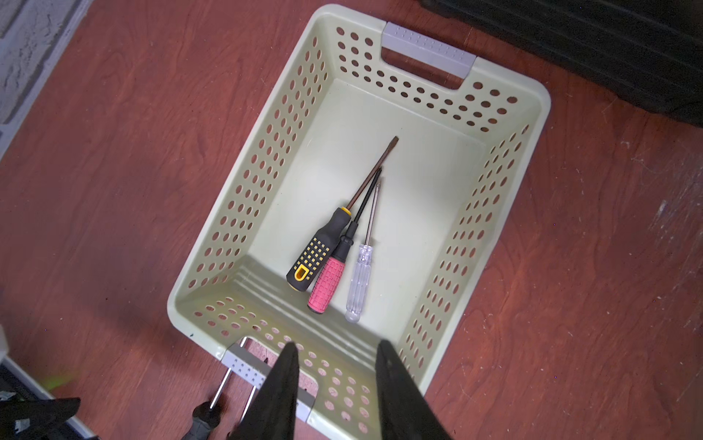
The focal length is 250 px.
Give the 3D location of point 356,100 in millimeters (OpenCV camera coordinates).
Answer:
(17, -128, 291)

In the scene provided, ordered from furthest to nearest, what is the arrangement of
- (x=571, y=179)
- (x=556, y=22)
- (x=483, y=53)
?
(x=483, y=53)
(x=571, y=179)
(x=556, y=22)

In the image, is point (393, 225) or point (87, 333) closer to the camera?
point (393, 225)

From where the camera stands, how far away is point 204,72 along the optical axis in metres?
0.325

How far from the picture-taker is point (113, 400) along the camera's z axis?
0.946 feet

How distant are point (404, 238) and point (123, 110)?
1.307 feet

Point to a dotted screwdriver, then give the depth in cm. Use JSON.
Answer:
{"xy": [316, 255], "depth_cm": 25.3}

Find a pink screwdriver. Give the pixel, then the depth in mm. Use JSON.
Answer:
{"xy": [329, 282], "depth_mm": 254}

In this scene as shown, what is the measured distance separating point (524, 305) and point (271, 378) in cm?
27.3

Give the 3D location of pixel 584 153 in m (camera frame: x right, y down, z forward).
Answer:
(0.256, -0.062, 0.259)

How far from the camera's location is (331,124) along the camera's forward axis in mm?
291

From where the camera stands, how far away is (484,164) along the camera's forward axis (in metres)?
0.254

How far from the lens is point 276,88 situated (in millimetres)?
218

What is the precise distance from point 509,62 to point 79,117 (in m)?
0.555

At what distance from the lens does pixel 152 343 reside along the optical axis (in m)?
0.290

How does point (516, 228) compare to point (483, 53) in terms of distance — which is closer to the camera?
point (516, 228)

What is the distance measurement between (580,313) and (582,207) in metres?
0.099

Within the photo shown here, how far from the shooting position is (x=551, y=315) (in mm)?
246

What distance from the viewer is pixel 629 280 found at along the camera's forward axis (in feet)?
0.793
